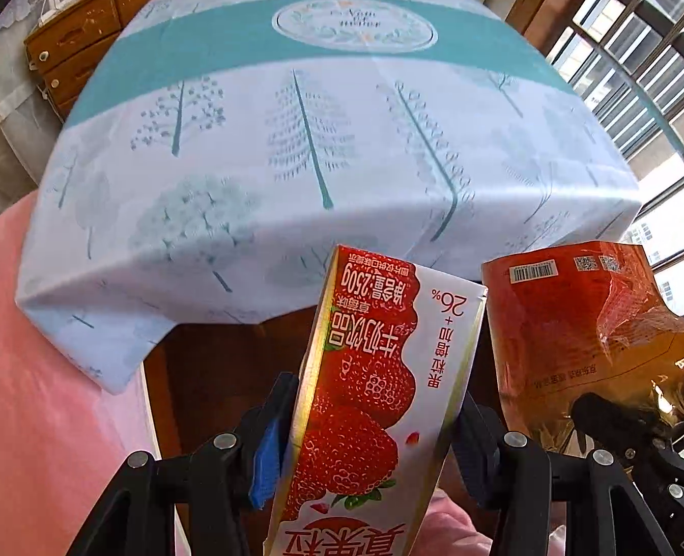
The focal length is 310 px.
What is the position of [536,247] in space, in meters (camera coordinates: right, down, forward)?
(0.229, -0.040, 0.319)

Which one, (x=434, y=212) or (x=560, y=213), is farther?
(x=560, y=213)

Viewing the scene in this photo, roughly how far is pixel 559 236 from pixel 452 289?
0.322 m

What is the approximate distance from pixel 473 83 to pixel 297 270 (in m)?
0.253

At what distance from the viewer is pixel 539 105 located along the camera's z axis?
0.846 feet

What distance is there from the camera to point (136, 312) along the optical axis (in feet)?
0.789

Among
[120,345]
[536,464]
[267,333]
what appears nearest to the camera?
[536,464]

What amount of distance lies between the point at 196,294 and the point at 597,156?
0.423 meters

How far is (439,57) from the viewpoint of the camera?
0.871 ft

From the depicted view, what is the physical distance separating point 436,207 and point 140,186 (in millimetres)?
210

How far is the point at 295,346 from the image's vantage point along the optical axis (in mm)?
819

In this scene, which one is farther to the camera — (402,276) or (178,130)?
(178,130)

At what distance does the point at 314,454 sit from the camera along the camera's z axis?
0.076 metres

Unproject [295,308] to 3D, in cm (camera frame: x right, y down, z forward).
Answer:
(-5.0, 3.2, 33.3)

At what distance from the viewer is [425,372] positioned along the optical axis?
0.077 metres

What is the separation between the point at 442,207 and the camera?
0.199 meters

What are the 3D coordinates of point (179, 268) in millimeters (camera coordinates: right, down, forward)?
(-108, -8, 188)

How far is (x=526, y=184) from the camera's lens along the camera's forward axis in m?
0.208

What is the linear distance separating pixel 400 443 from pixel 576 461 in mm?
51

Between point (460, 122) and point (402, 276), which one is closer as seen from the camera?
point (402, 276)

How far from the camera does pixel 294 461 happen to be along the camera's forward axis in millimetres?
76

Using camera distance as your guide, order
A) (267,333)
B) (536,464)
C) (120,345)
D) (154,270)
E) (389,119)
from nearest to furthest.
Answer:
1. (536,464)
2. (154,270)
3. (389,119)
4. (120,345)
5. (267,333)

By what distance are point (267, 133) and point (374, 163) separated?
3.17 inches
